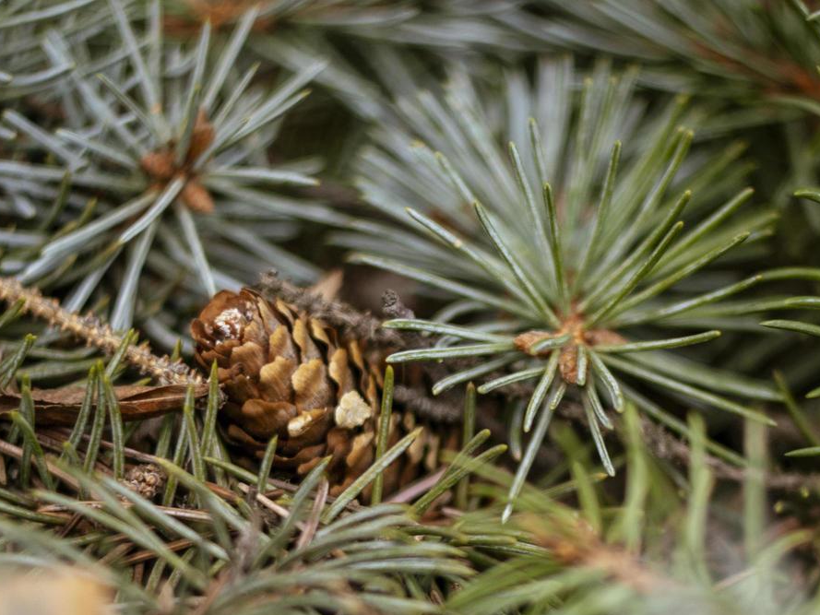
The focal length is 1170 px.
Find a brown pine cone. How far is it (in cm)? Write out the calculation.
Pixel: (301, 387)
Edges: (201, 313), (423, 474)
Size in the image = sqrt((423 - 201)^2 + (474 - 313)^2) = 274 px
Real size ≈ 3.7 cm
Distance = focal length * real size / size in the image = 1170 * 3.7 / 274 = 15.8 cm
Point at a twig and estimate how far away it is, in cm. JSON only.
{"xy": [28, 299], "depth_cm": 16.4}
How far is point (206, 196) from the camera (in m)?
0.185
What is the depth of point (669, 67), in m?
0.214
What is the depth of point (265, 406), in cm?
15.8
